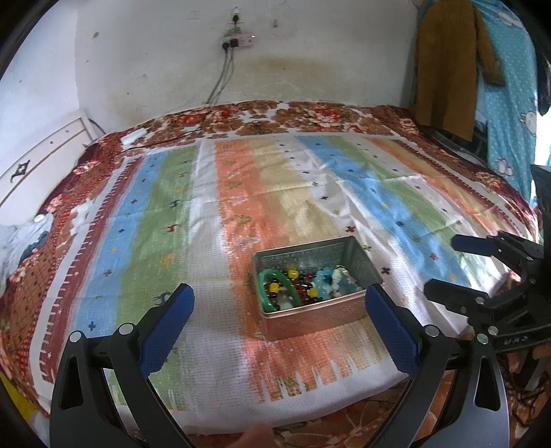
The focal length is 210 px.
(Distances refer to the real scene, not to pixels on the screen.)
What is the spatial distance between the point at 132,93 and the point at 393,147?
1363mm

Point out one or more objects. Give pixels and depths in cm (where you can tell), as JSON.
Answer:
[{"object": "blue dotted fabric", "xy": [509, 88]}, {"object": "brown floral blanket", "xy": [310, 117], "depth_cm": 95.2}, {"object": "striped cloth", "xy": [240, 192], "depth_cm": 48.1}]

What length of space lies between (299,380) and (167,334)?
0.586ft

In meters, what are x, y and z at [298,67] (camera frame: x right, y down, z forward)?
(0.102, -0.868, 0.905)

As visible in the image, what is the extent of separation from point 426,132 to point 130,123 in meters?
1.692

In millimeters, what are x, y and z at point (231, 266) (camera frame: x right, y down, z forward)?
(-73, 59, 315)

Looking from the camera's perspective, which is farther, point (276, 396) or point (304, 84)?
point (304, 84)

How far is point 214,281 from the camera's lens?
0.290 m

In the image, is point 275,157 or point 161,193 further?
point 275,157

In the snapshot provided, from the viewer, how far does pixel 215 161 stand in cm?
60.9

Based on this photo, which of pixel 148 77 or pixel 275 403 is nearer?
pixel 275 403

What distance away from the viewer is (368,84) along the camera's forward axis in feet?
3.339

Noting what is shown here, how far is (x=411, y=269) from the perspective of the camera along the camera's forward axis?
1.010 ft

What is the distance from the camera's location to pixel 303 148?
0.696m

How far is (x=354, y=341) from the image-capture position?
0.220 m

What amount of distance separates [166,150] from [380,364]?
2.917 ft

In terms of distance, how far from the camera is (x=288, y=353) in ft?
0.704

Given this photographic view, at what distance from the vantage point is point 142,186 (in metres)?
0.501
